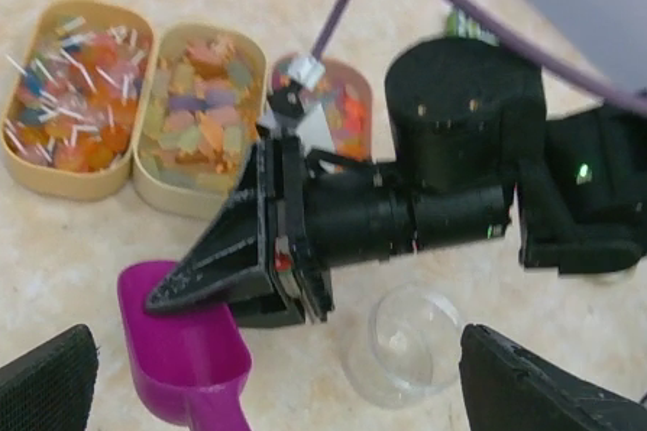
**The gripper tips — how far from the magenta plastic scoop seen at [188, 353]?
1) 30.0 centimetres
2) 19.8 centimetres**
2)

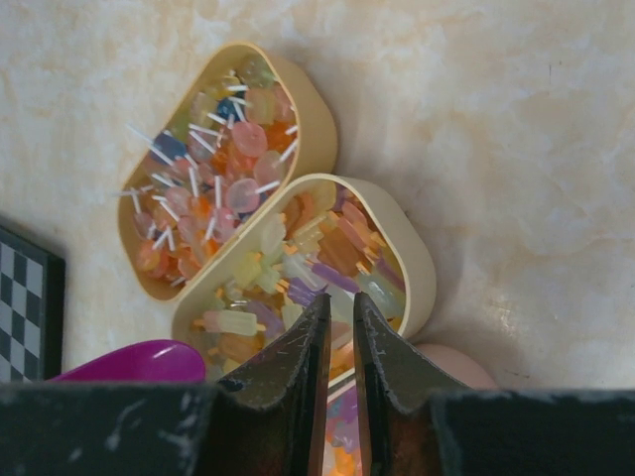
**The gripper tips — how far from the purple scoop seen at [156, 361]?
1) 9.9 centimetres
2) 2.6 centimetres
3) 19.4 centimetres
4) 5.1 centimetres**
3)

